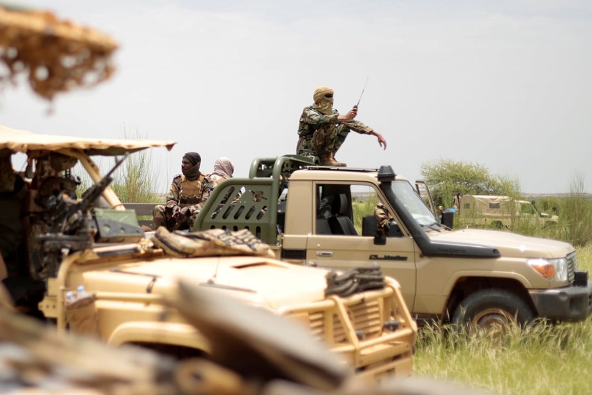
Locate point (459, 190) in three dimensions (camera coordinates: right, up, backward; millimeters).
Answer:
(7031, 303, -68250)

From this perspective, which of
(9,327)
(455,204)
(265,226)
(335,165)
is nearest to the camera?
(9,327)

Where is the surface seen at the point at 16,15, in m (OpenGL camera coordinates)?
(-0.66, 0.43, -3.78)

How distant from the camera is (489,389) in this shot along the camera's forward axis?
12187 mm

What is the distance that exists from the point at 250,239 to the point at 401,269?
3785 millimetres

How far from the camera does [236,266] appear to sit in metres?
10.4

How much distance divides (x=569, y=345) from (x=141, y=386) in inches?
482

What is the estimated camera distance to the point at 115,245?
10430 millimetres

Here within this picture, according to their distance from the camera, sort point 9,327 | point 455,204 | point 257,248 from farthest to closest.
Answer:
point 455,204
point 257,248
point 9,327

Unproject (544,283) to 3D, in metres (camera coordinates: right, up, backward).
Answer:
(2.33, -0.81, -14.92)

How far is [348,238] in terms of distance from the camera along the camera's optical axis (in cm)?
1551

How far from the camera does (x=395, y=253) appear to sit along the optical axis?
1537cm

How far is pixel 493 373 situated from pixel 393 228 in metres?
2.99

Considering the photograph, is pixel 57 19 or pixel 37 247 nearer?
pixel 57 19

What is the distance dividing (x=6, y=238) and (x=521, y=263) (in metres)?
5.50

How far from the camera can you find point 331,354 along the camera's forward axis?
3.82 metres

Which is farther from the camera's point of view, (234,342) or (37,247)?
(37,247)

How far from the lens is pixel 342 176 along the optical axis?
51.7 feet

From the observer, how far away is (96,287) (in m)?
9.37

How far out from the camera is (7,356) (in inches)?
144

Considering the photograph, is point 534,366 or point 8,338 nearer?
point 8,338

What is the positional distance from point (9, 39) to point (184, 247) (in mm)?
6947

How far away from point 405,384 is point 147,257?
7.39 m
